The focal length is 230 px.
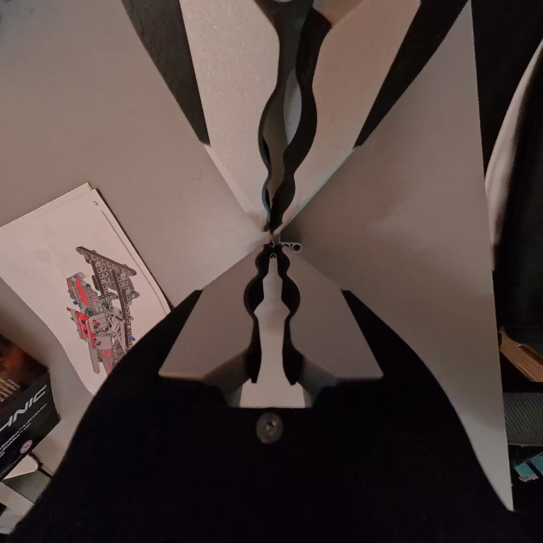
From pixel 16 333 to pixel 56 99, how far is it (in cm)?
22.2

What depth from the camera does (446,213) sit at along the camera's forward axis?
0.15m

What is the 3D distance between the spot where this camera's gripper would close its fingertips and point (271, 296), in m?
0.05

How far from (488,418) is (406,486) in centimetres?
29.1

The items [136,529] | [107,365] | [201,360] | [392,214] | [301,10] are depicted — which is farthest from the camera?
[107,365]

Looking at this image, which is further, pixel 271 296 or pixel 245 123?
pixel 271 296

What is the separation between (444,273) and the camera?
172mm

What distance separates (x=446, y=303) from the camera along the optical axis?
0.597ft

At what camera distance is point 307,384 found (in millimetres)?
71

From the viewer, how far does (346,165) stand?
0.15 m

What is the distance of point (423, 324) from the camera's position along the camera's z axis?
191 mm

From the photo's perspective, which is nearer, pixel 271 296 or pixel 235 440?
pixel 235 440

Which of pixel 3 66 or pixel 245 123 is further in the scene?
pixel 3 66

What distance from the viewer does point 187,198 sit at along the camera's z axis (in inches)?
6.41

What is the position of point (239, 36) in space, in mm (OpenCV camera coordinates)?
(-8, -62, 60)

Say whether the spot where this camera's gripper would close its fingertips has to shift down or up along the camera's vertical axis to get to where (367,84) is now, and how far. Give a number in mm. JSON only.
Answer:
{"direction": "up", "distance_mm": 46}

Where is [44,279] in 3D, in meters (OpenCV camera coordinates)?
(-0.197, 0.007, 0.198)

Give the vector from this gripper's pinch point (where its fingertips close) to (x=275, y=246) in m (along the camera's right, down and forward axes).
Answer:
(0.003, -0.002, -0.002)

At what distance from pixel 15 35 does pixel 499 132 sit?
0.32 m

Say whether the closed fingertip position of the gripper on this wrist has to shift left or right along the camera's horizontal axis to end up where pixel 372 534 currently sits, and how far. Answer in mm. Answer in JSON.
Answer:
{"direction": "right", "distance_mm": 16}

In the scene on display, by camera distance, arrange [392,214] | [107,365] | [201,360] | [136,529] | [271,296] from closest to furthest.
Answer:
1. [136,529]
2. [201,360]
3. [392,214]
4. [271,296]
5. [107,365]

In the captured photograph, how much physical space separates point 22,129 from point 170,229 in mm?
110

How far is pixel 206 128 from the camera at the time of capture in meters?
0.08

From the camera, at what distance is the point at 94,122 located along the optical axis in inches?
5.77

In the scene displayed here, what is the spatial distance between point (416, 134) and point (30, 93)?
24.0 centimetres

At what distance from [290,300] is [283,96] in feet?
0.40

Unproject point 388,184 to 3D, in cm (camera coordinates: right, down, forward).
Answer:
(7.7, -5.8, 15.0)
